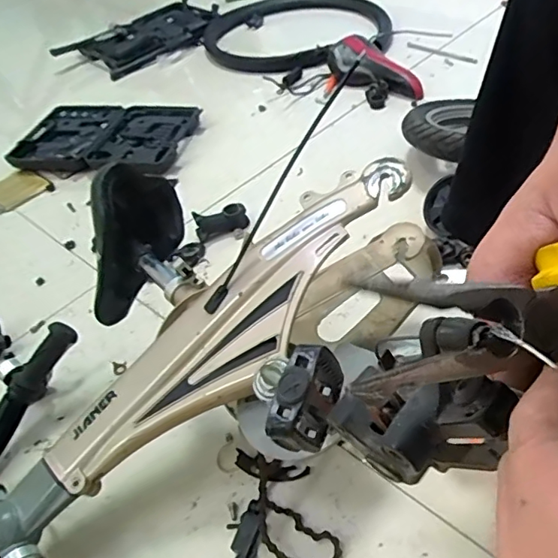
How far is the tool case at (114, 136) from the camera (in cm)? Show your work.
Edges: (5, 159), (200, 109)
Real span ≈ 45.8 cm
Span in the image = √((200 − 5)² + (159 − 109)²) = 201 px
Focal length ≈ 510 px
Distance = focal length × real span ÷ span in the image = 510 × 45.8 ÷ 201 = 116.2 cm
